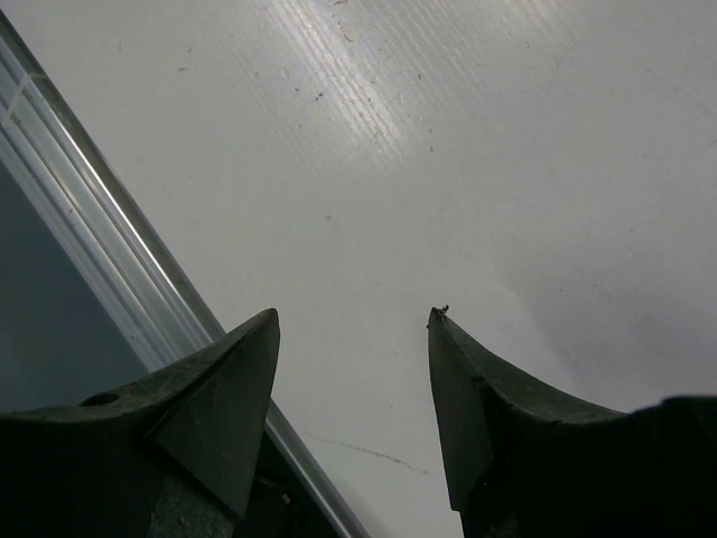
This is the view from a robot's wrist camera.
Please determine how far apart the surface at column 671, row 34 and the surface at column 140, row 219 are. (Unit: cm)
36.4 cm.
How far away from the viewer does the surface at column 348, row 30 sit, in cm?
24.9 cm.
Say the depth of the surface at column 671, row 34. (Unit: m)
0.194 m.
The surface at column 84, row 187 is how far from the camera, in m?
0.367 m.
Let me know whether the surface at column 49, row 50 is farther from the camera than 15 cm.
Yes.
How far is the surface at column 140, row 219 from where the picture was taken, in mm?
355 mm.
